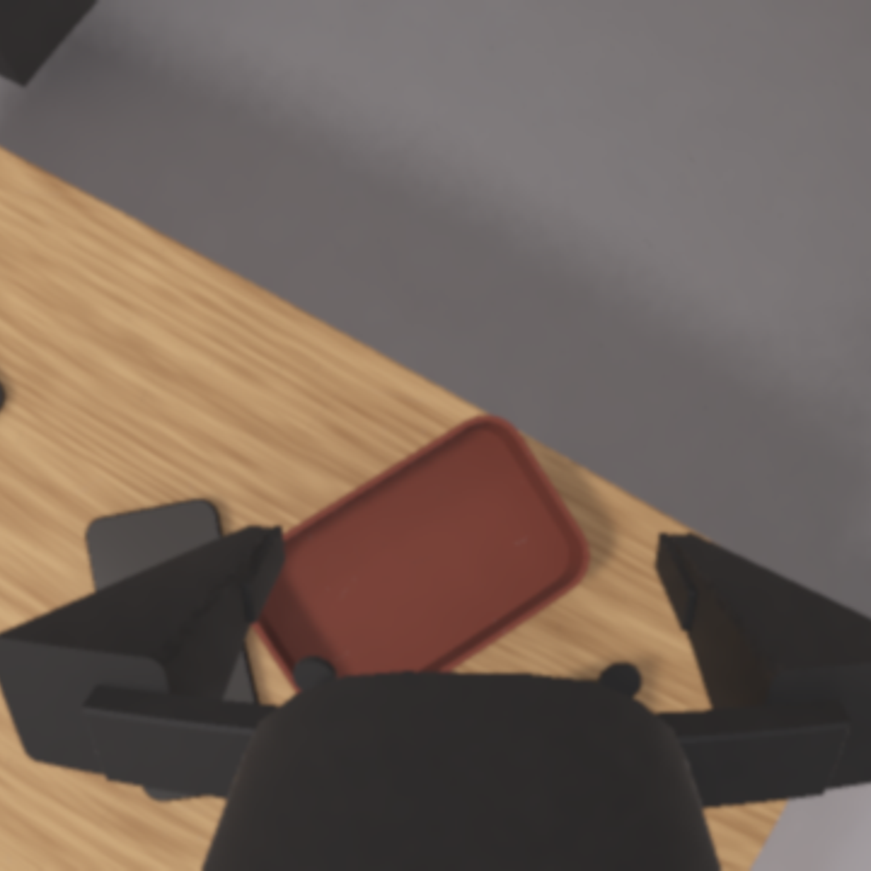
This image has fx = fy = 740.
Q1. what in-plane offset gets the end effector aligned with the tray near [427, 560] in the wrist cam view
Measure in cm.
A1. Left by 2.1 centimeters, down by 10.2 centimeters.

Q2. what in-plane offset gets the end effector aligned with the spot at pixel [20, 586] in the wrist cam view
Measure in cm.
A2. Left by 22.7 centimeters, down by 11.0 centimeters.

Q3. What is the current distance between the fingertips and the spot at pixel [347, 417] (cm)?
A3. 22.3 centimeters.

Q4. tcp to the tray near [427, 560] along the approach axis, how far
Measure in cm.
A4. 18.3 centimeters.

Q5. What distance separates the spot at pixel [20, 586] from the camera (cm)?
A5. 32.5 centimeters.

